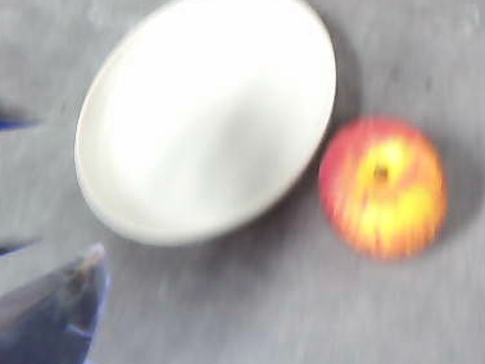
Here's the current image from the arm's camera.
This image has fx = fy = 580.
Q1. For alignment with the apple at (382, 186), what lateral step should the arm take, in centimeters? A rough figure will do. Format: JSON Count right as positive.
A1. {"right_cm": 4}

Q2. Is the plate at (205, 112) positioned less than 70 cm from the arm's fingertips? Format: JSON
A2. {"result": true}

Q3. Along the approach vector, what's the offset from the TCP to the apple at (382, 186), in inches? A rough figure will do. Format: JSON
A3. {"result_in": 6}

